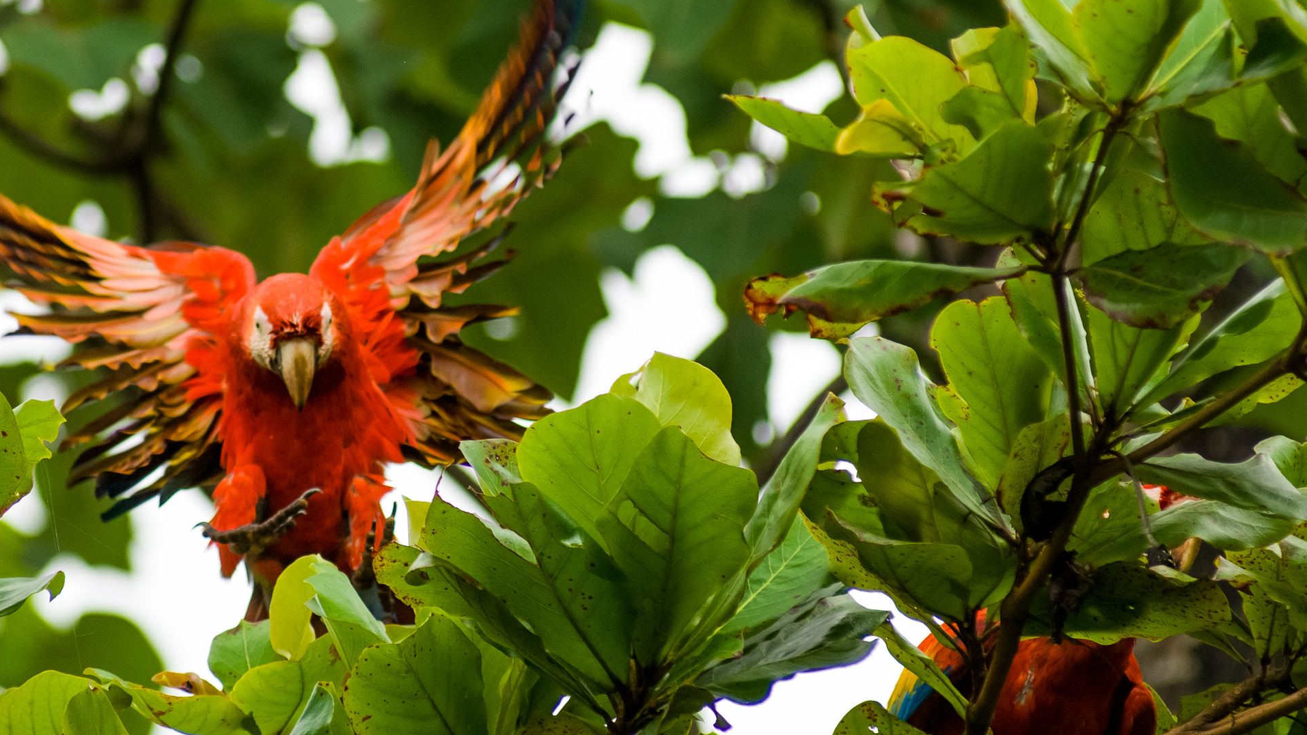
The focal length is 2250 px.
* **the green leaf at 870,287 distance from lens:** 5.4 ft
